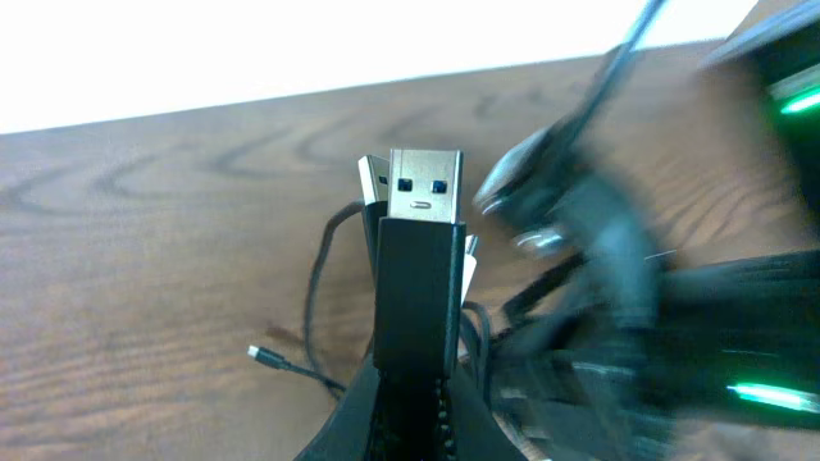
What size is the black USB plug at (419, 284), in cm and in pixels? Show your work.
Real size ≈ 4.7 cm
Edges: (415, 382), (425, 152)
Apparent size = √((425 − 415)² + (382 − 152)²) = 230 px
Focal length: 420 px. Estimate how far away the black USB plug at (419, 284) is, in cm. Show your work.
Distance = focal length × real size / apparent size = 420 × 4.7 / 230 = 8.6 cm
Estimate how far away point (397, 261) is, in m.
0.08
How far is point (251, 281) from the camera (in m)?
0.40
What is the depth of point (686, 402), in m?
0.14
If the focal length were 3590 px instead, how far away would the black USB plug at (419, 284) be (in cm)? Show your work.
Distance = focal length × real size / apparent size = 3590 × 4.7 / 230 = 73.4 cm
